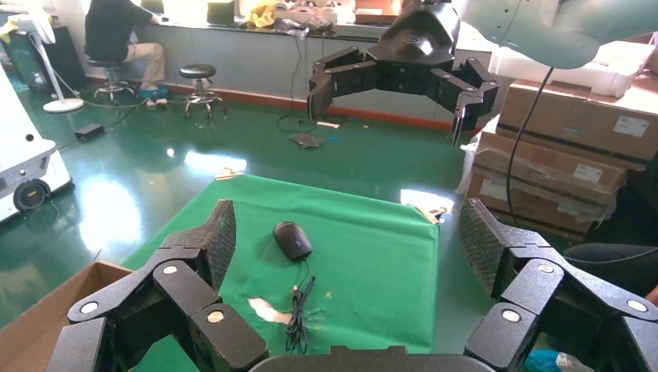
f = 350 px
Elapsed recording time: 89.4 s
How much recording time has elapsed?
The elapsed recording time is 89.4 seconds.
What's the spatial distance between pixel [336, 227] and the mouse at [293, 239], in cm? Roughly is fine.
It's about 12 cm.
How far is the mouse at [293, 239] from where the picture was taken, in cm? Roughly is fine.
Roughly 73 cm.
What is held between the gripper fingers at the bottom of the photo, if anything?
Nothing
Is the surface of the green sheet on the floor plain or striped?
Plain
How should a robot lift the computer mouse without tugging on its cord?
Grip its body gently
